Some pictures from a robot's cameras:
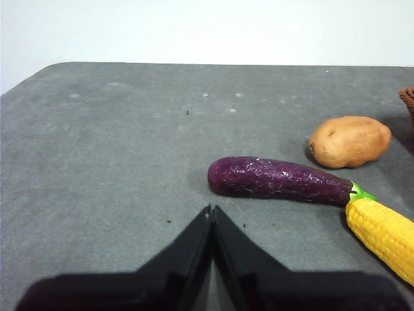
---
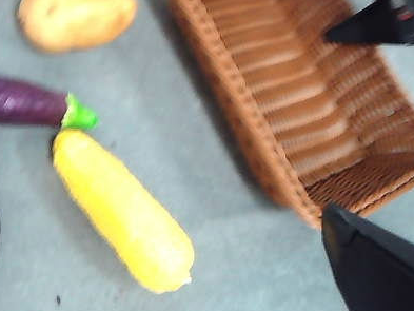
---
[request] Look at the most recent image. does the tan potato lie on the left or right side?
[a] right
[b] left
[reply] [b]
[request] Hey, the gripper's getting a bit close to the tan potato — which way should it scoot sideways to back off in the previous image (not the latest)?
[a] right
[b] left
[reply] [b]
